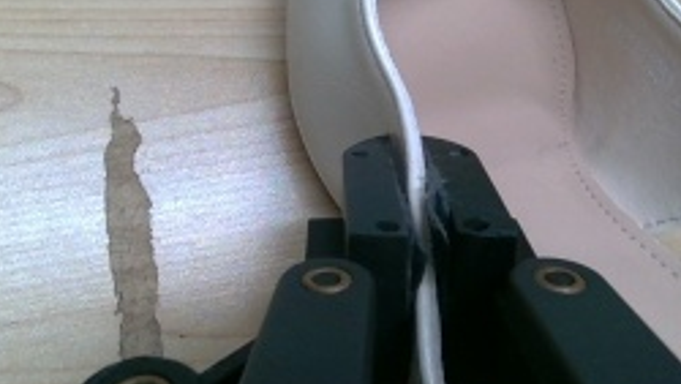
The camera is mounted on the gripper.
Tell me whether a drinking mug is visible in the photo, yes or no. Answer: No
How do point (197, 72) and point (355, 322) compare, which is closer to the camera? Answer: point (355, 322)
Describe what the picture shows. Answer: A black gripper is closed around the edge of a cream shoe with a pale pink insole, on a light wood-grain surface with a ragged brownish-grey mark.
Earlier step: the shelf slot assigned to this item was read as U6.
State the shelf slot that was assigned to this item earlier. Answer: U6
Tell me which of the cream shoe at (478, 69) and point (532, 344) is more distant from the lens. Answer: the cream shoe at (478, 69)
From the camera, how far is point (85, 175)? In inches, please. A rough figure will do. Spell it out. Answer: five inches
Estimate how far from the lens point (208, 328) is. In inches, please. A rough figure will do. Spell it out. Answer: five inches
